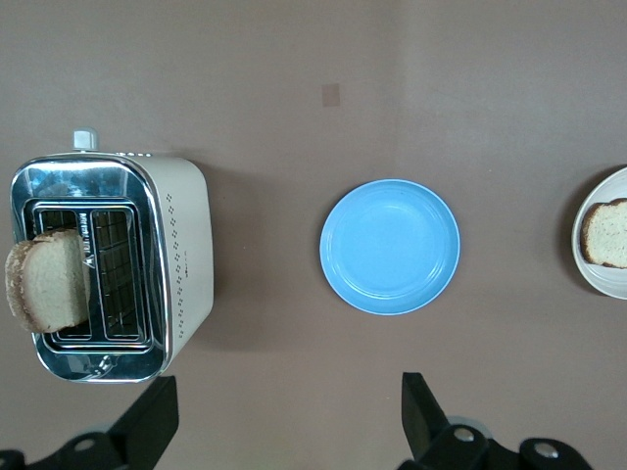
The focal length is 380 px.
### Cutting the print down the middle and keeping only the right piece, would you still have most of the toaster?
no

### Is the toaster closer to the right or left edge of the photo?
left

